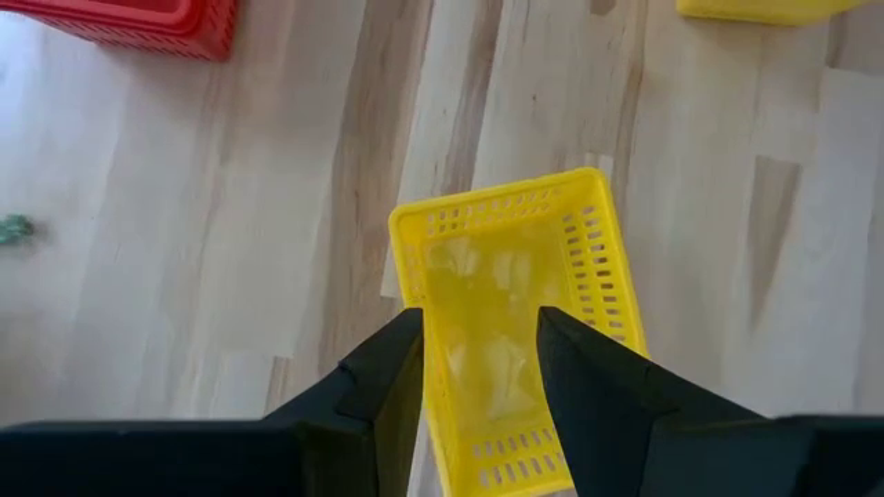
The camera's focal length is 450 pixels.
Are the gripper fingertips closer than 50 centimetres to the red basket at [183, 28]? (yes/no)
Yes.

